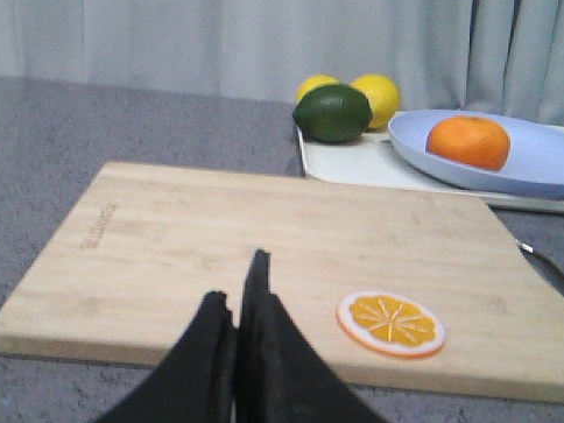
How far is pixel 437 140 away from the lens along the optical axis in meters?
0.571

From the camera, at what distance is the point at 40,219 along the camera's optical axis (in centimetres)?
42.2

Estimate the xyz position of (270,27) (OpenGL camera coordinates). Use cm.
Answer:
(-1.5, 25.0, -77.4)

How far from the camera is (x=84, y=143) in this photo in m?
0.579

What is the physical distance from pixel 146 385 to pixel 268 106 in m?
0.730

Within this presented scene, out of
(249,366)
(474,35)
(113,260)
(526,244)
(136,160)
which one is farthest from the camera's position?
(474,35)

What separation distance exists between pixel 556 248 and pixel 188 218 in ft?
0.984

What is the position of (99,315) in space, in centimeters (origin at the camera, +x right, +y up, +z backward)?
(-9.8, -5.6, -30.3)

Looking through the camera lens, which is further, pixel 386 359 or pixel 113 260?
pixel 113 260

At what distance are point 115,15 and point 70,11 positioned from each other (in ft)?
0.197

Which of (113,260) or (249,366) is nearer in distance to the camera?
(249,366)

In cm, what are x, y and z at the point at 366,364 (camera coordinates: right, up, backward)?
(4.3, -7.8, -29.6)

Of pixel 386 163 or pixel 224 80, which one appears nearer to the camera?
pixel 386 163

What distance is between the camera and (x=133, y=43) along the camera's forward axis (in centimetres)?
77.3

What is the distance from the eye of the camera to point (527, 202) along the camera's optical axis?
0.536 meters

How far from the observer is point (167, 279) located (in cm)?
34.1

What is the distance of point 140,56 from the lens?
781mm

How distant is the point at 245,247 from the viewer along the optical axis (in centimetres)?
38.7

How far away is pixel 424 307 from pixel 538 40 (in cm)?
58.5

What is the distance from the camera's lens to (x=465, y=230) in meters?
0.455

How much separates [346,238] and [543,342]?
14.1 centimetres

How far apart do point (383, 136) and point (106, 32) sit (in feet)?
1.302

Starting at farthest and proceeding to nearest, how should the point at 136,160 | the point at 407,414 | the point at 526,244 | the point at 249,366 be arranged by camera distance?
the point at 136,160 > the point at 526,244 > the point at 407,414 > the point at 249,366
